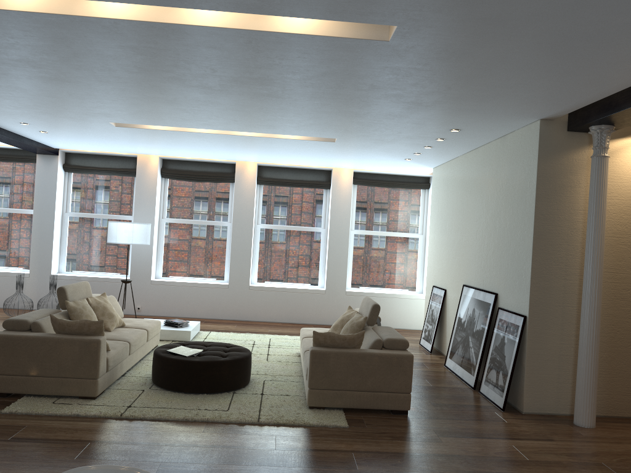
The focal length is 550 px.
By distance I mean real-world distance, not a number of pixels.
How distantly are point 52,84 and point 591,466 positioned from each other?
585cm

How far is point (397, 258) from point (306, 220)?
1957 millimetres

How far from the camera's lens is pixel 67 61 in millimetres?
4558

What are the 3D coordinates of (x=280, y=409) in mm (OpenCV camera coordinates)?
(-328, 1629, 5149)

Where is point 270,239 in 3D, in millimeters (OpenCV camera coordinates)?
(-876, 66, 10714)

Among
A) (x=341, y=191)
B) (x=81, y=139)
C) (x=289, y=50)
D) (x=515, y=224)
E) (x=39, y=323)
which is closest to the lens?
(x=289, y=50)

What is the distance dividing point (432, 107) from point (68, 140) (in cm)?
625

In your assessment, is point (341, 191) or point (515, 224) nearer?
point (515, 224)

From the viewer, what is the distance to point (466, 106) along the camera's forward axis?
5223mm

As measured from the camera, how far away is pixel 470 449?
447 cm

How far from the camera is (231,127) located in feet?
22.8

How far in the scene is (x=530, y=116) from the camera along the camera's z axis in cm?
545

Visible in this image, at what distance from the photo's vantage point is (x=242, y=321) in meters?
10.3

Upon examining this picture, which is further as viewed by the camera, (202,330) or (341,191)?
(341,191)

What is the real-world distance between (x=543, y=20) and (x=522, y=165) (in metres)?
2.91

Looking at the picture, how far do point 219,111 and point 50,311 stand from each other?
2.82 metres

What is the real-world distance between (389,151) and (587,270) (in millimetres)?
3585

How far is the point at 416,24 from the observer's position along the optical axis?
3361 millimetres

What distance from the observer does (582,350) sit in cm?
527

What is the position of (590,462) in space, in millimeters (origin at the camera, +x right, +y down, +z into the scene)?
(2185, 1798, 4339)

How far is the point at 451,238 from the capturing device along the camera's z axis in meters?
8.24

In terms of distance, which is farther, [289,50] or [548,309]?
[548,309]

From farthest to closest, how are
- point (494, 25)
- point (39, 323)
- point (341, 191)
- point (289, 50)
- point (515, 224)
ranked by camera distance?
point (341, 191) > point (515, 224) > point (39, 323) > point (289, 50) > point (494, 25)
